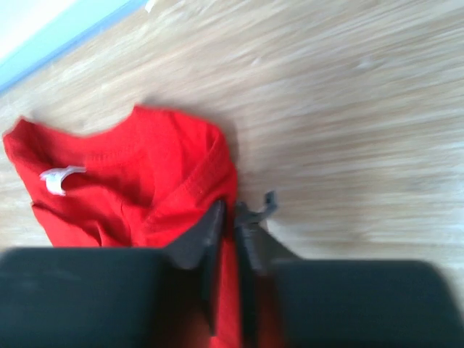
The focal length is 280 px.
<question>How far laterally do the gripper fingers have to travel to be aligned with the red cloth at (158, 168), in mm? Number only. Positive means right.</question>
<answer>-41</answer>
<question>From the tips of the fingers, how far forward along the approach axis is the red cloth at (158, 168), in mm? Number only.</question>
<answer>27</answer>
